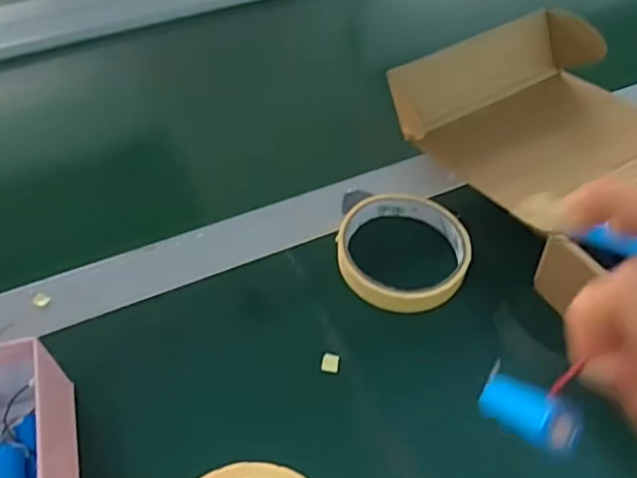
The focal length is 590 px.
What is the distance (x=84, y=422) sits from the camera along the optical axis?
332 mm

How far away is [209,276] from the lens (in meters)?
0.397

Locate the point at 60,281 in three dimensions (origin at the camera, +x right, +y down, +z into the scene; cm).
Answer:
(-17.2, 2.8, 39.3)

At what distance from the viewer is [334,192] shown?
0.441 m

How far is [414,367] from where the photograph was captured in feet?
1.121

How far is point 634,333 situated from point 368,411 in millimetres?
190

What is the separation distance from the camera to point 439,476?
30.9cm

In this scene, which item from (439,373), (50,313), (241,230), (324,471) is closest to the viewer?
(324,471)

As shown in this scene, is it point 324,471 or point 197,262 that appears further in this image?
point 197,262

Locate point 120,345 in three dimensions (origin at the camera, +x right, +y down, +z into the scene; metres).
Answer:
(-0.123, 0.066, 0.365)

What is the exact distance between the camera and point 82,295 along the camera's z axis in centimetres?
38.7

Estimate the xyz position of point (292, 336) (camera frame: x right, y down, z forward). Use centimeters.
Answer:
(-1.6, 6.0, 36.3)

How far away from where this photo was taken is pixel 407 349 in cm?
34.9

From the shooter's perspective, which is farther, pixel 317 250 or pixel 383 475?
pixel 317 250

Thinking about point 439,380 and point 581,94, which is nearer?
point 439,380

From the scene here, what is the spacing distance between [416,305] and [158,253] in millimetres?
179

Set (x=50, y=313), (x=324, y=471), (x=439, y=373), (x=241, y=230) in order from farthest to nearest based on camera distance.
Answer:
(x=241, y=230) > (x=50, y=313) > (x=439, y=373) > (x=324, y=471)

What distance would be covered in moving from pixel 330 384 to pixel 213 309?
0.301 feet

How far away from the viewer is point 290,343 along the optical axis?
0.359 metres

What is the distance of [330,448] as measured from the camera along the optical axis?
0.315 m

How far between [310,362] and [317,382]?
0.014 m

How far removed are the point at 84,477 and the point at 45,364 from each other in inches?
2.62

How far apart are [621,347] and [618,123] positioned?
0.306 m
